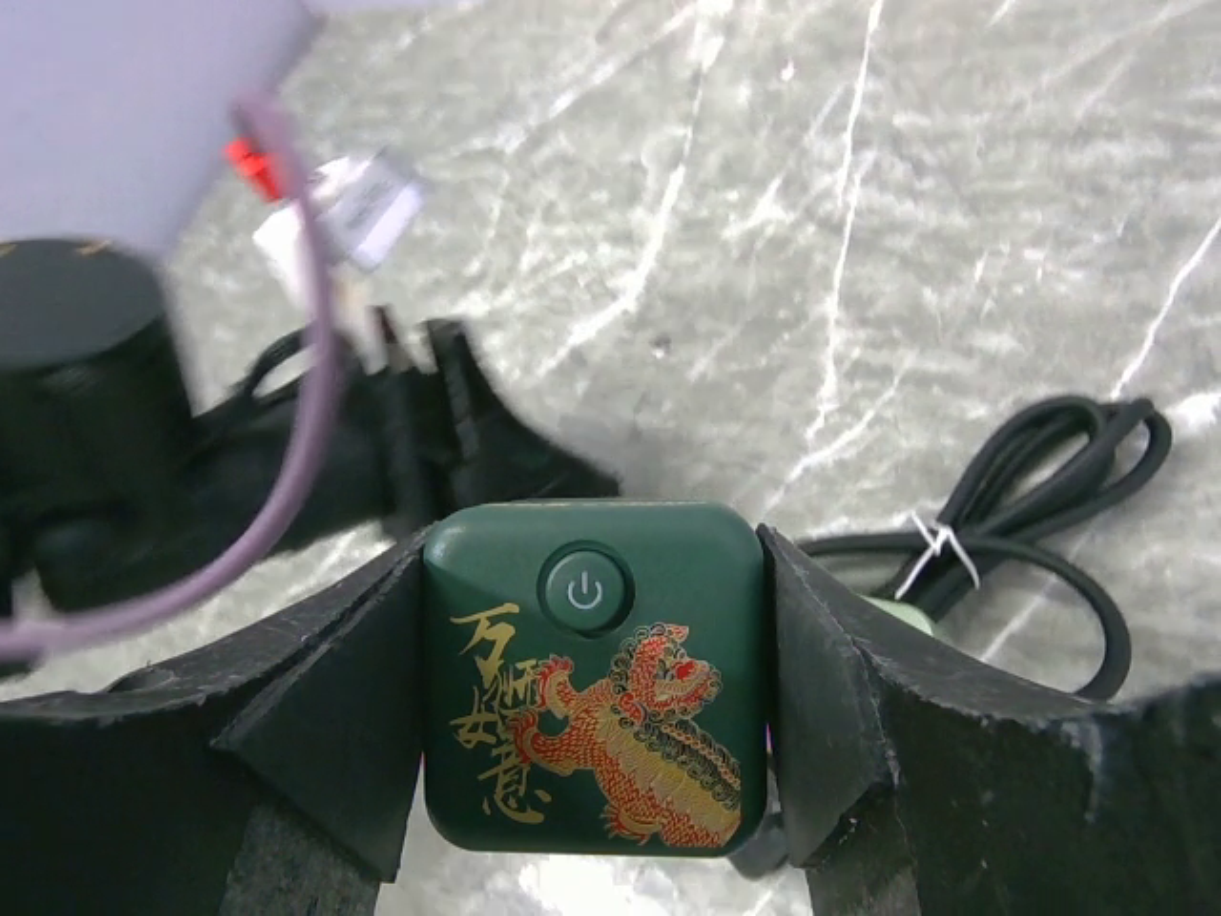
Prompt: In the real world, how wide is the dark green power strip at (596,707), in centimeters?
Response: 5.3 centimeters

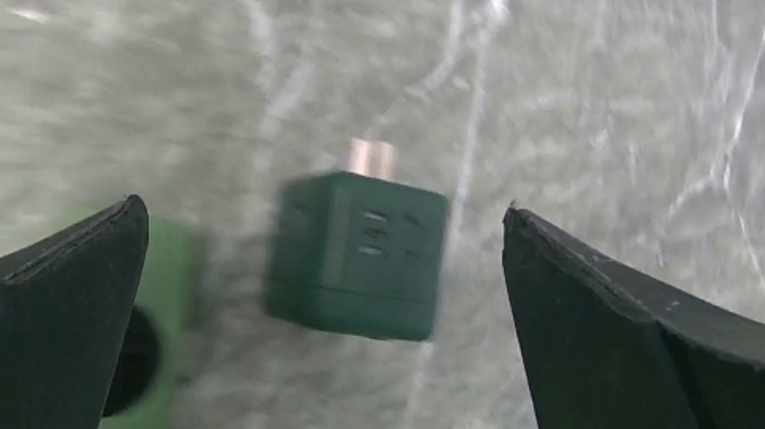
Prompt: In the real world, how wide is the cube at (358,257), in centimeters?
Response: 7.3 centimeters

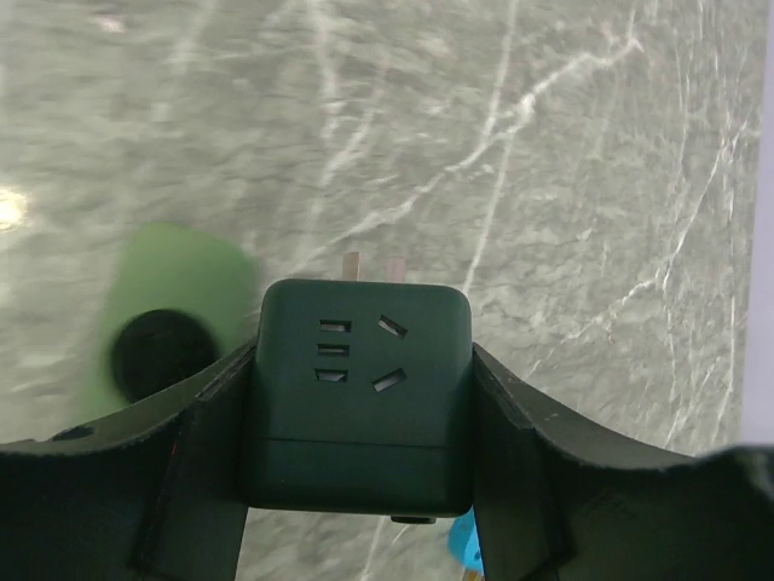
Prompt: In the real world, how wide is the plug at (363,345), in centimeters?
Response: 5.5 centimeters

